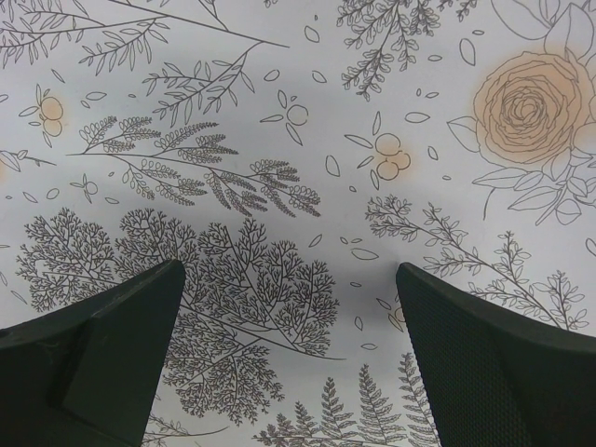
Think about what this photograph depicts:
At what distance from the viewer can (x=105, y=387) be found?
0.09 metres

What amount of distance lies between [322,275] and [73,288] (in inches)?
4.78

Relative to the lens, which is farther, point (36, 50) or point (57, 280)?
point (57, 280)

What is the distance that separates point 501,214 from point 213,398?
155mm

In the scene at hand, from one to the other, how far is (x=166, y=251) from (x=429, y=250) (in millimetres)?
114

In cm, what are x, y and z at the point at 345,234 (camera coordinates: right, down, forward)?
(2.2, 0.3, 15.1)

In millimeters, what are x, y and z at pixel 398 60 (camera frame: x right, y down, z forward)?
(39, -61, 133)

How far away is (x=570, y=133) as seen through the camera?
0.13 m

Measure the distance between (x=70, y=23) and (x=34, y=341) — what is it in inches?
5.32

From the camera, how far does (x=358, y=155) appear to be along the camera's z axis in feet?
0.47

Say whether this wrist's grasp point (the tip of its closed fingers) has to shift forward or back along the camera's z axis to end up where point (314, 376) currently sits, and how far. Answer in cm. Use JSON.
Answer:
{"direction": "forward", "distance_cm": 2.0}

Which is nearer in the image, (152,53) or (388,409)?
(152,53)

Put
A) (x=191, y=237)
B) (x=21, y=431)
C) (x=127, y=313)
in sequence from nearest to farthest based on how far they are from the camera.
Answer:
(x=21, y=431) → (x=127, y=313) → (x=191, y=237)

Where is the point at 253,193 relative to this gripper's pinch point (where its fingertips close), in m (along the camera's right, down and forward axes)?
(-0.014, -0.032, 0.003)

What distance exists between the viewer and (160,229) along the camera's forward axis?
16.2 centimetres

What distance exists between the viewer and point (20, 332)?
0.249 ft

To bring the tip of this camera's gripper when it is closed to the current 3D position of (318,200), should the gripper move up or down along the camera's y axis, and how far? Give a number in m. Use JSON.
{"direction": "up", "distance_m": 0.029}

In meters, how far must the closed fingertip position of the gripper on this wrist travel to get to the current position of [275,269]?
0.01

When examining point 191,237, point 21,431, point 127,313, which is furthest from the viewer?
point 191,237

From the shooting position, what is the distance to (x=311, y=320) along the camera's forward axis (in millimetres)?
163

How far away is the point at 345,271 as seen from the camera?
0.510 ft

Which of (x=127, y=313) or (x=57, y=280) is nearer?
(x=127, y=313)

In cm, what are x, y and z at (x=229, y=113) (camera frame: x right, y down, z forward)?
(-2.4, -4.5, 14.6)

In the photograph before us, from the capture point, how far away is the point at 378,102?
0.14 m

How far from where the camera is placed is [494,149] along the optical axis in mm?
136

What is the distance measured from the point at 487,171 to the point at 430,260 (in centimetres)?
4.0

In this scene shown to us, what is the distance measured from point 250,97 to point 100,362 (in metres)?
0.10
